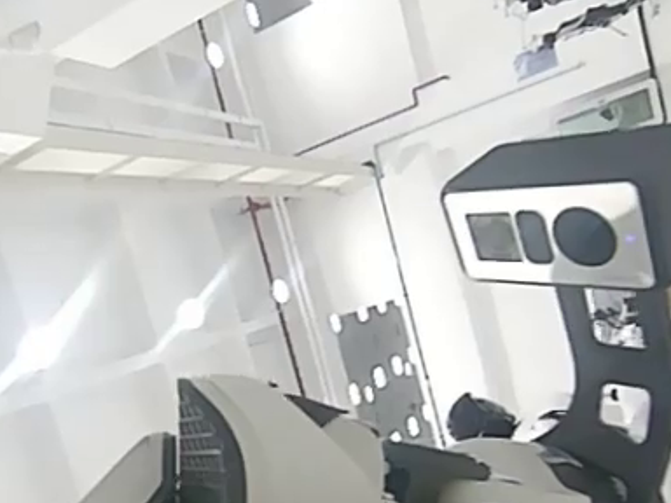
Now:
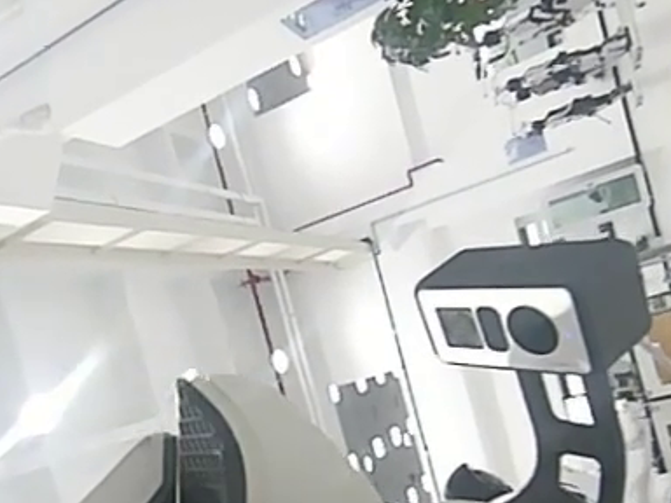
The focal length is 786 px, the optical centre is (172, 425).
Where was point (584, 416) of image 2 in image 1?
[634, 340]
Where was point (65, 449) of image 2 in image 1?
[65, 384]
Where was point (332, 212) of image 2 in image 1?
[334, 134]
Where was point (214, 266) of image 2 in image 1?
[212, 193]
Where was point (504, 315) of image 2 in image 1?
[549, 219]
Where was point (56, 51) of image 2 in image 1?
out of view
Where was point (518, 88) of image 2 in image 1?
out of view
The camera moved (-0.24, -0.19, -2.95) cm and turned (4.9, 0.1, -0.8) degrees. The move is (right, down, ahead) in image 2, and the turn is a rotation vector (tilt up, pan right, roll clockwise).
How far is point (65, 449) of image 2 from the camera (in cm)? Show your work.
Same point in image 1: (65, 384)
Lens distortion: small
Corrected for the turn = (65, 384) rotated by (-4.9, -0.1, 0.8) degrees = (64, 450)
Disparity in x = 64 − 65 = -1 px, too small to triangulate
Depth ≈ 611.1 cm
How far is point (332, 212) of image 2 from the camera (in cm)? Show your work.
Same point in image 1: (334, 134)
Lens distortion: small
Corrected for the turn = (334, 134) rotated by (-4.9, -0.1, 0.8) degrees = (332, 211)
Disparity in y = 211 − 212 = -1 px, too small to triangulate
Depth ≈ 750.2 cm
